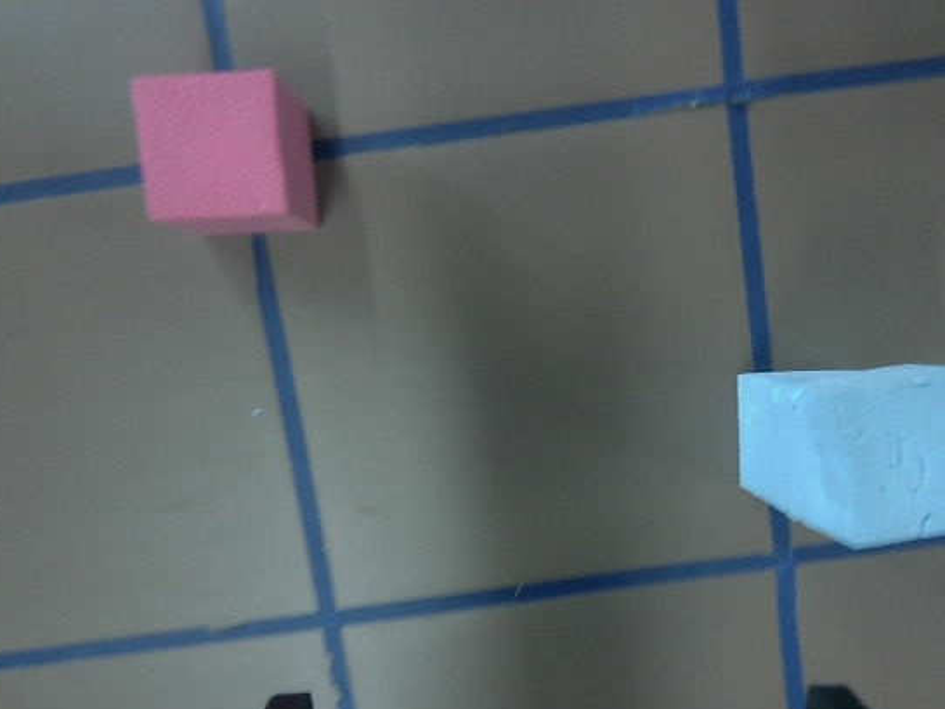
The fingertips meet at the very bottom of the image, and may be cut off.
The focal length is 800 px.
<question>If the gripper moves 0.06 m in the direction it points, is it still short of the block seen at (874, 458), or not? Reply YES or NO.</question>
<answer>YES.</answer>
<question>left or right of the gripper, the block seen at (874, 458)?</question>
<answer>Right.</answer>
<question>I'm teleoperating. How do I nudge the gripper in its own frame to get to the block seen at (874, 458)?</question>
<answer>Right by 0.130 m, then up by 0.027 m, then forward by 0.146 m.</answer>
